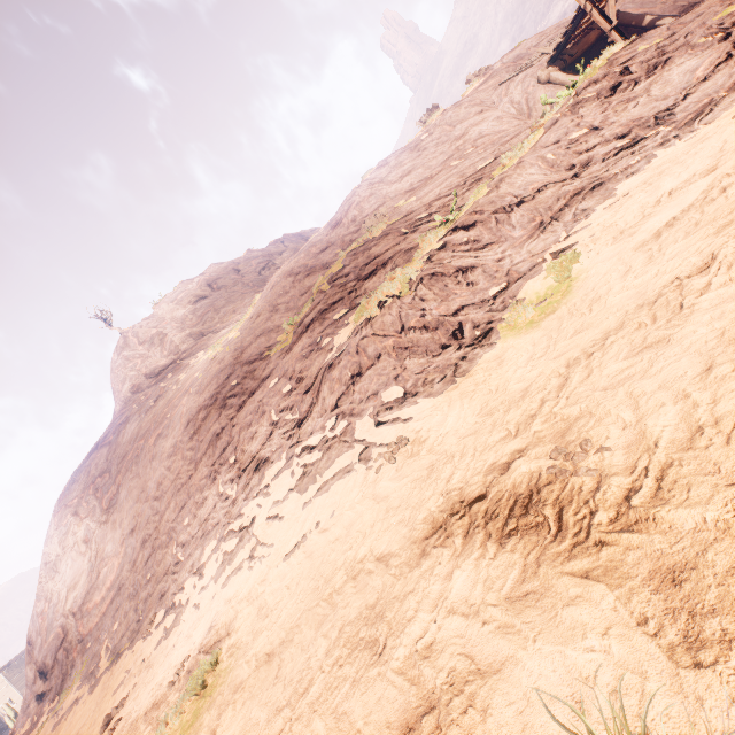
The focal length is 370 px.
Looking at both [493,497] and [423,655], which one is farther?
[493,497]

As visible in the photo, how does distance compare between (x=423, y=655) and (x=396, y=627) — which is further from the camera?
(x=396, y=627)

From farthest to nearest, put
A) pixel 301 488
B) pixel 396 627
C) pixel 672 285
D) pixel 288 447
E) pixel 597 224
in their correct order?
1. pixel 288 447
2. pixel 301 488
3. pixel 597 224
4. pixel 672 285
5. pixel 396 627

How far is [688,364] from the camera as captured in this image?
2.17 meters

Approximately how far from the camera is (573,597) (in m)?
1.56

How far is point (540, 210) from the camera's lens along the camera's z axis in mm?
7141

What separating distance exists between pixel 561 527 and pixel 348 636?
6.36 feet

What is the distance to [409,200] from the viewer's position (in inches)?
525

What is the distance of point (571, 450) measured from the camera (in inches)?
95.6

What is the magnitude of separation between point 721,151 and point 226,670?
9.01m

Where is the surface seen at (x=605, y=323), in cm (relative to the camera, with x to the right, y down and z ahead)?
(233, -43, 360)

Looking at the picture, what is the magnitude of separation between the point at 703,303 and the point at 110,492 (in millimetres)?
25419

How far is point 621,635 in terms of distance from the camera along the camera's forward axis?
129 centimetres

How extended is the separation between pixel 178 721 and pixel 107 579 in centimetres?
1713

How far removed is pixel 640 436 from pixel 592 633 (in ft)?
3.64

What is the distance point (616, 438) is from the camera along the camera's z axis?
2.16 meters

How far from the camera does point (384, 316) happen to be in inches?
292

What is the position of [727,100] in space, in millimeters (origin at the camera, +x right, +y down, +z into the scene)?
(5694, -4223, 5812)

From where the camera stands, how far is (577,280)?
5.15 meters

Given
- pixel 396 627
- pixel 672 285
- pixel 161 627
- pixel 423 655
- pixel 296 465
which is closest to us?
pixel 423 655

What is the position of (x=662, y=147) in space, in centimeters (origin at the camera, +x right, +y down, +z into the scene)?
(489, -365, 611)

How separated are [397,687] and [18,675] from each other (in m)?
98.4

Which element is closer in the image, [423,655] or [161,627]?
[423,655]
